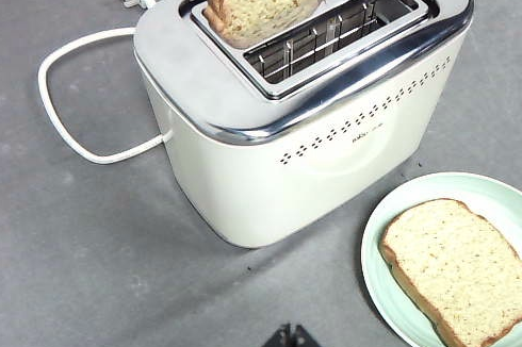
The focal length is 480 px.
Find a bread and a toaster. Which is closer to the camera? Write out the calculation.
Bread: pixel (455, 264), depth: about 45.8 cm
Toaster: pixel (287, 125), depth: about 31.4 cm
Depths: 31.4 < 45.8
Answer: toaster
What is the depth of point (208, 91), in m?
0.323
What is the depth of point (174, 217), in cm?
48.6
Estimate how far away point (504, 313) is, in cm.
41.8
